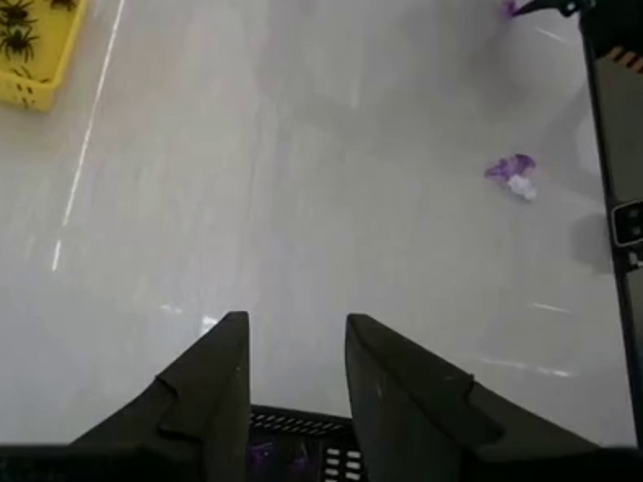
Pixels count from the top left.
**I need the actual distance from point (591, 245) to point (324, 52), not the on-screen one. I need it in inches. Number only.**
13.3

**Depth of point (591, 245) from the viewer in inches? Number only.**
22.8

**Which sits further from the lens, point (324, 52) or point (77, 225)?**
point (324, 52)

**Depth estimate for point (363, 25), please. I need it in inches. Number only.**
21.3

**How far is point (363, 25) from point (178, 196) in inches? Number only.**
10.8

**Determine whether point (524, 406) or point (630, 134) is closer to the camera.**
point (524, 406)

